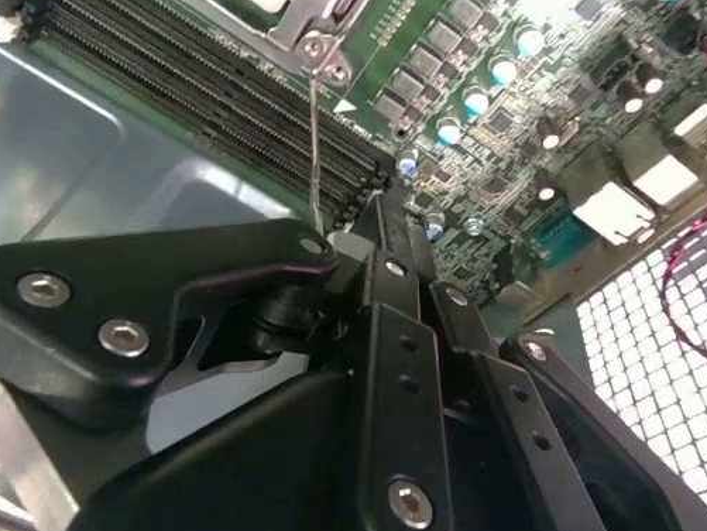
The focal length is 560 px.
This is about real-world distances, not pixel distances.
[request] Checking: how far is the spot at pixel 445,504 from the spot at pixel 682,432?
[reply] 11.5 centimetres.
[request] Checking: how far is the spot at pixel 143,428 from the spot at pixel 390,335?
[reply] 3.9 centimetres.
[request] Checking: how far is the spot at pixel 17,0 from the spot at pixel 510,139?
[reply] 18.1 centimetres.
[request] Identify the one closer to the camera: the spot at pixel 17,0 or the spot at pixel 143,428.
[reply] The spot at pixel 143,428.
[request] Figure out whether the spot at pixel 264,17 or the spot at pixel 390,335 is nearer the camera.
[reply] The spot at pixel 390,335.
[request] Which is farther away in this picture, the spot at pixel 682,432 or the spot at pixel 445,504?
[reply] The spot at pixel 682,432.
